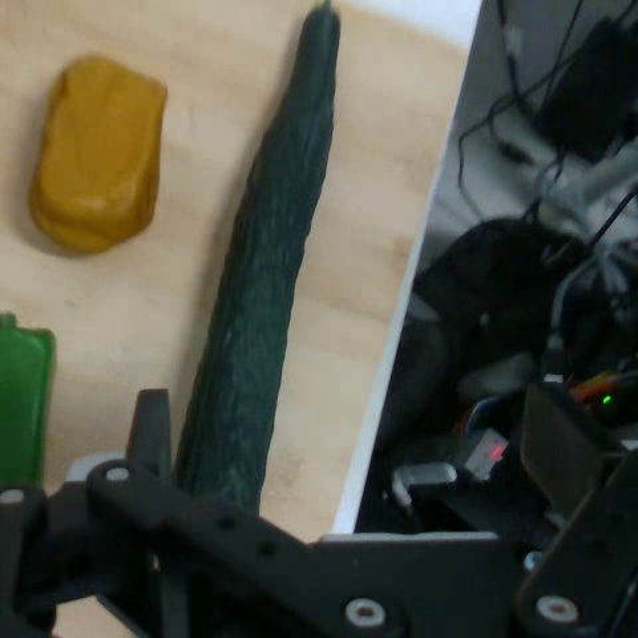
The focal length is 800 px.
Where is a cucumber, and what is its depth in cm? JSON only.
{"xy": [229, 425], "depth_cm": 32.2}
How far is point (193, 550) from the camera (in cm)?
11.4
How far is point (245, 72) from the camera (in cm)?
40.1
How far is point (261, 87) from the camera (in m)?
0.400
